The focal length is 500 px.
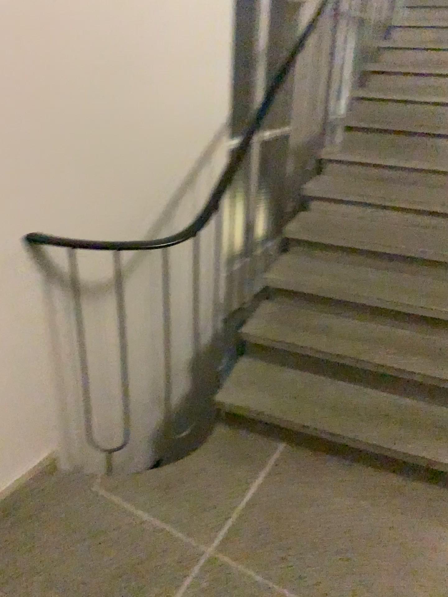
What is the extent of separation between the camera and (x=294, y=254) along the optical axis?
257 cm

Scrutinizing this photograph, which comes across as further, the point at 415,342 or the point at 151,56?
the point at 415,342

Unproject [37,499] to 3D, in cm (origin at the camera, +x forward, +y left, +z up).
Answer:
(174, 65, -73)

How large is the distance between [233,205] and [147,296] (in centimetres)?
76

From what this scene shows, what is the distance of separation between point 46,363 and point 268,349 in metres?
1.06

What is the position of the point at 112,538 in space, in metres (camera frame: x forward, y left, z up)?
(1.61, 0.36, -0.80)

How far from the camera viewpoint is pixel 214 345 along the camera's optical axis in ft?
9.33

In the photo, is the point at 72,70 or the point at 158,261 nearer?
the point at 72,70

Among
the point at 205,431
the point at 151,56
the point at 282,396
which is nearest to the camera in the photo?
the point at 151,56

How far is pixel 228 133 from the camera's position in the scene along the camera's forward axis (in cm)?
254

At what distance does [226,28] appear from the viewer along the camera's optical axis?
2270 mm

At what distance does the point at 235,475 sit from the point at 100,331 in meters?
0.76

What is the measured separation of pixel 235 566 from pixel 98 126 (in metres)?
1.49

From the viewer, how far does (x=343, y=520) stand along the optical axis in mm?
1714

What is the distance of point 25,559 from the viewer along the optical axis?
1531 millimetres

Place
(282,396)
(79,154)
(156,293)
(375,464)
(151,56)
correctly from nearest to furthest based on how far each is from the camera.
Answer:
(79,154) < (151,56) < (375,464) < (282,396) < (156,293)

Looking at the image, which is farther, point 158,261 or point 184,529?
point 158,261

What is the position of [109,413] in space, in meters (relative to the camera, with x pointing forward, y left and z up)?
(2.14, 0.49, -0.52)

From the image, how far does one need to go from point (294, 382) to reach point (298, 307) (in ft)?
1.35

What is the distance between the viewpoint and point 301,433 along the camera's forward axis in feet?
6.70

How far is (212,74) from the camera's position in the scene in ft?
7.34

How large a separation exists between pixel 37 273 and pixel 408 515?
1514 mm

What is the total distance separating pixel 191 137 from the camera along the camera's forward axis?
7.25ft
